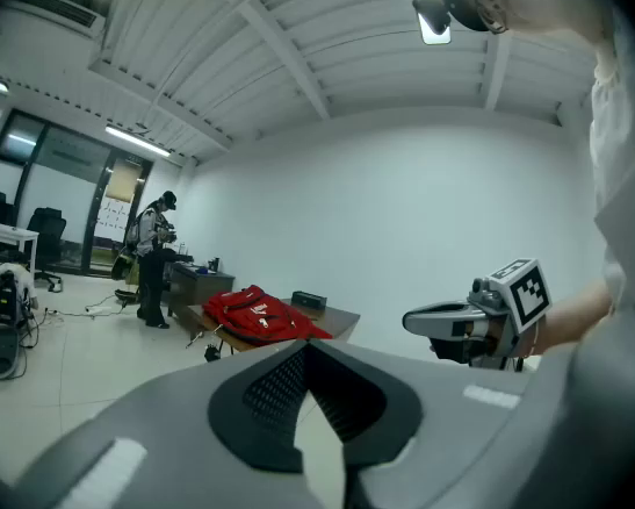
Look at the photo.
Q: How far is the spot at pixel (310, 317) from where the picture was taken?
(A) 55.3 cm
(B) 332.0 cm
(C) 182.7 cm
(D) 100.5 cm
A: D
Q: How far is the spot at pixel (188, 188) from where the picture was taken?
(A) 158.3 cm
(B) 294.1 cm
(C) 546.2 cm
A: B
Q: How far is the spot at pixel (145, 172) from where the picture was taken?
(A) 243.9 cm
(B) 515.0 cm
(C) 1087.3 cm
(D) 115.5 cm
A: A
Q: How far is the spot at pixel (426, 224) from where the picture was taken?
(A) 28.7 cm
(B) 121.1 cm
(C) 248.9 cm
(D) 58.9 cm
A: B
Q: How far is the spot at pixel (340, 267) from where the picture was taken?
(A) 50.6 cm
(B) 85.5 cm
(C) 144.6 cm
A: C
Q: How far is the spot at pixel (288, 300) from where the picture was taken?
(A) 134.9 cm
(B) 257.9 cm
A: A
